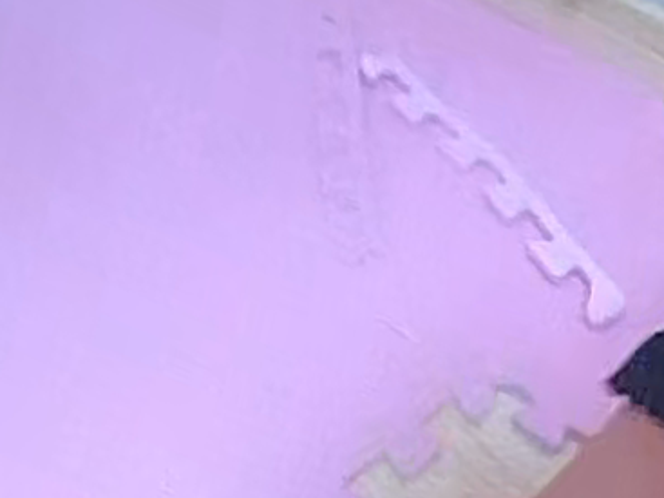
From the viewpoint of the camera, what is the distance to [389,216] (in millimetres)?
861

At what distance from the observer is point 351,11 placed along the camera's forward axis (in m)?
1.067

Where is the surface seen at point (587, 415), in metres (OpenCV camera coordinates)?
(0.146, 0.096, 0.747)

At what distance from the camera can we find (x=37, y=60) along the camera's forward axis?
3.366 ft

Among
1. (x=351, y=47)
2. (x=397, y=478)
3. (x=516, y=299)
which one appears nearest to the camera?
(x=397, y=478)

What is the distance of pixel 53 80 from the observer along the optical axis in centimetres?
101.2

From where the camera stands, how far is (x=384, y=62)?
1009 millimetres

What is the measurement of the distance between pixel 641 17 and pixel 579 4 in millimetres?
50

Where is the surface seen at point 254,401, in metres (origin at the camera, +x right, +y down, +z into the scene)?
(-0.043, 0.084, 0.739)

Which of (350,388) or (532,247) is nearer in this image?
(350,388)

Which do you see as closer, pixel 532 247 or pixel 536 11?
pixel 532 247

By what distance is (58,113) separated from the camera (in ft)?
3.211

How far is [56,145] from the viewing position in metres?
0.942

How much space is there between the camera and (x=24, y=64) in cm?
102.3

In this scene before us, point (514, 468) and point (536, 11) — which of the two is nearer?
point (514, 468)

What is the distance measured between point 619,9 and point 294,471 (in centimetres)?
46.7

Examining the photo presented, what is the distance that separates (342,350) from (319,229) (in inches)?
4.20

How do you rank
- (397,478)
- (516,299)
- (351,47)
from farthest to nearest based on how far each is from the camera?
(351,47)
(516,299)
(397,478)

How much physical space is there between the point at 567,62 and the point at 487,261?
24.4 cm

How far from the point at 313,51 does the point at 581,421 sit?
0.394 m

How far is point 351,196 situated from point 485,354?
15.8 centimetres

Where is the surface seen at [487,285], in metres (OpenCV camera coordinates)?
(0.097, 0.023, 0.817)

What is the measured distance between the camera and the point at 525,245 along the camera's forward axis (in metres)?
0.846
